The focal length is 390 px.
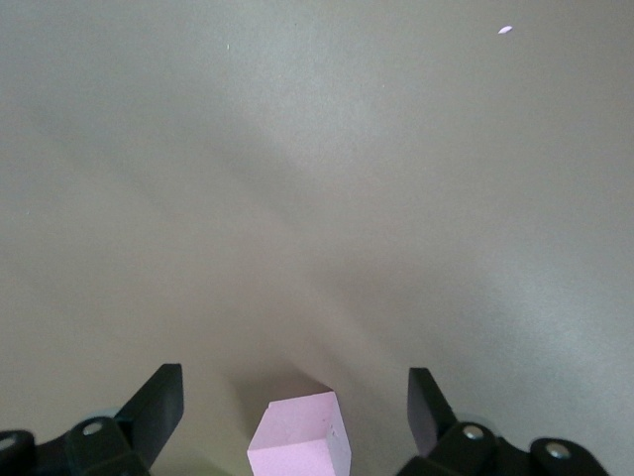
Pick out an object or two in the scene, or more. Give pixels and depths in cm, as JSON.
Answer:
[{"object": "pink cube", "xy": [296, 436], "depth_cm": 28.0}]

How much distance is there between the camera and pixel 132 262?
0.339m

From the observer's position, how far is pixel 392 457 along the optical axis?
332mm

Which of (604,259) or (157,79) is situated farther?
(157,79)

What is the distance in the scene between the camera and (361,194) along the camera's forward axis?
30.5 centimetres

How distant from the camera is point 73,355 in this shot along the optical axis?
36.0cm

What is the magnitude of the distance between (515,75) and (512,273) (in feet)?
0.483

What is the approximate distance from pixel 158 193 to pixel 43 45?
0.159m

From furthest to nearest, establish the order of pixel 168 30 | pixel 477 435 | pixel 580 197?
pixel 168 30 → pixel 580 197 → pixel 477 435

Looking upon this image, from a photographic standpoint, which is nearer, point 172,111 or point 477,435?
point 477,435

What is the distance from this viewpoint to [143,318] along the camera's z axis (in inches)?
13.60

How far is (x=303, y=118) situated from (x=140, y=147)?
0.467 feet

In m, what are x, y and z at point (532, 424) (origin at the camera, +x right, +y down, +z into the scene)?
(0.174, 0.149, 0.311)

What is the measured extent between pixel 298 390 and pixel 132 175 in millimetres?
235

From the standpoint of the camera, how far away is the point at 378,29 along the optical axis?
287 mm

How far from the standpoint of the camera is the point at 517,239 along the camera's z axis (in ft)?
0.964

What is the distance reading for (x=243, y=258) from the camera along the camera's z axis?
32.5 centimetres

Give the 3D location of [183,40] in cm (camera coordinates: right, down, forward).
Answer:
(-11.0, -16.3, 30.7)
